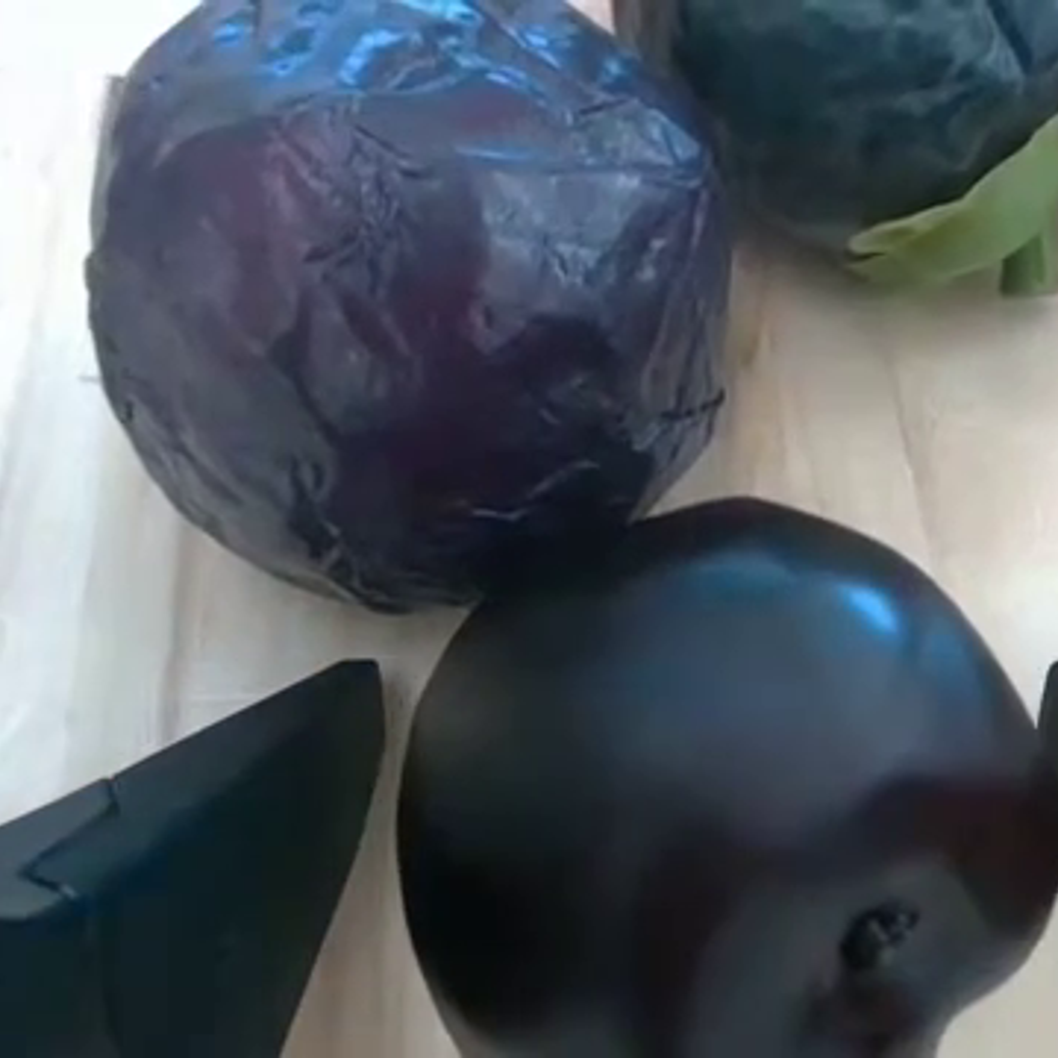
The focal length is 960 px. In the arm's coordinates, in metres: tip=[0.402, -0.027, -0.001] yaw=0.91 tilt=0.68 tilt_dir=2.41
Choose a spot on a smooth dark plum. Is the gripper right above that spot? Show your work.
Smooth dark plum: at (727, 777)
Going straight down, the gripper lands at: (731, 703)
Offset right in the image ~ -0.006 m
Offset up in the image ~ -0.012 m
Image right, in the arm's axes = (cos(yaw), sin(yaw)) = (cos(0.91), sin(0.91)) = (0.614, 0.790)
Image up, in the arm's axes = (-sin(yaw), cos(yaw)) = (-0.790, 0.614)
Move = offset right * image right + offset up * image up = -0.006 * (0.614, 0.790) + (-0.012) * (-0.790, 0.614) = (0.006, -0.012) m
New position = tip + move = (0.402, -0.027) + (0.006, -0.012) = (0.408, -0.039) m
Length of the move = sqrt(0.006**2 + (-0.012)**2) = 0.013 m
Lined up (within 0.02 m)? 0.013 < 0.02, so yes
